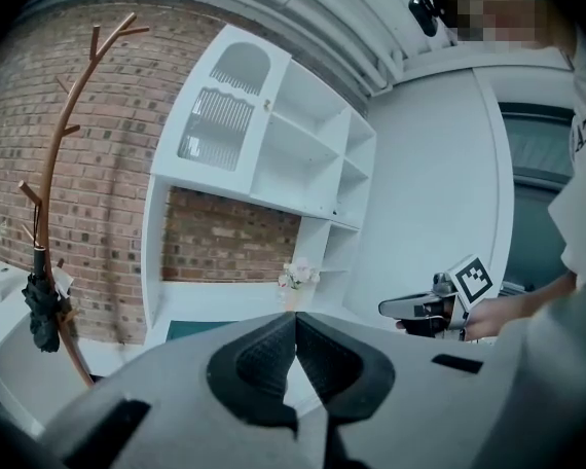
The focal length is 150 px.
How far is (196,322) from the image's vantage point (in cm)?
42.4

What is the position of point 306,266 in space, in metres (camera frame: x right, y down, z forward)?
(0.063, 0.146, 0.689)

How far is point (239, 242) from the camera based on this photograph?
0.814 m

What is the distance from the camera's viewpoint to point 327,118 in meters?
0.798

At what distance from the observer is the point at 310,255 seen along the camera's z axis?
0.805 meters

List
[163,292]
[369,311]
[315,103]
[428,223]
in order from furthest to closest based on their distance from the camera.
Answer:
[369,311] → [428,223] → [315,103] → [163,292]

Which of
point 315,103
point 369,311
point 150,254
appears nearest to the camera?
point 150,254

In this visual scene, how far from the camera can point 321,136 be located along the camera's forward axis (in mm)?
825

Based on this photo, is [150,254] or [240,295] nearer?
[150,254]

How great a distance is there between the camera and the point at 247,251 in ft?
2.791

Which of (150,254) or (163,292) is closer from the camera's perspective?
(150,254)

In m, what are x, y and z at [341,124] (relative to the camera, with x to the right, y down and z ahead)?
(0.259, -0.584, 0.711)

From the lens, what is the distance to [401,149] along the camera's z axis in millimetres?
1016

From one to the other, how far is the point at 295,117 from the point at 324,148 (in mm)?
320

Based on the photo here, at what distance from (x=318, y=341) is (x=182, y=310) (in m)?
0.708

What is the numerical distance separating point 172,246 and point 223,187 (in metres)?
0.460

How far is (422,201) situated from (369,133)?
0.587 m

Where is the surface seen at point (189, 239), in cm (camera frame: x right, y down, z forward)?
(-49.9, 2.1, 67.0)

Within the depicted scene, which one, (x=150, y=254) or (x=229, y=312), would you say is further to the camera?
(x=229, y=312)

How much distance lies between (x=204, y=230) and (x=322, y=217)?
581 mm

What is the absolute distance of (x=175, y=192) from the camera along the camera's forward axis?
1.961ft

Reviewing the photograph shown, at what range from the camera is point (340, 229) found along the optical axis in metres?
0.986

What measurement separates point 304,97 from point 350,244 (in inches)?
34.63
